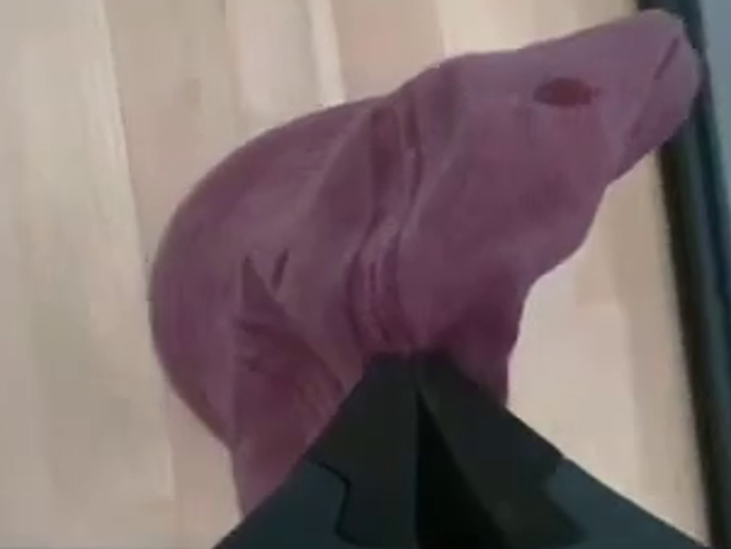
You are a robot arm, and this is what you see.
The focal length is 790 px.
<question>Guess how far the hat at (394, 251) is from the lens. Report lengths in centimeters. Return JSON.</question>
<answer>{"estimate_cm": 11.5}</answer>
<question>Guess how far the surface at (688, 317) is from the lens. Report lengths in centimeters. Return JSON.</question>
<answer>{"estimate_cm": 37.6}</answer>
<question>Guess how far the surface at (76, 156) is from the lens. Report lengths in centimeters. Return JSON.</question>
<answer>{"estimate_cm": 30.7}</answer>
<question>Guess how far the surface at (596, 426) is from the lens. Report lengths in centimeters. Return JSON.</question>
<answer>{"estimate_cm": 36.8}</answer>
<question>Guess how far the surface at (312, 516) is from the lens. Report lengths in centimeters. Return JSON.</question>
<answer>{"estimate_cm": 6.3}</answer>
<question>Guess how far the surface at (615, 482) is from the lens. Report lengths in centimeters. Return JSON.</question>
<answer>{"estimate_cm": 37.1}</answer>
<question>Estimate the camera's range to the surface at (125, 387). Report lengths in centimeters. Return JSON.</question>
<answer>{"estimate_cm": 31.3}</answer>
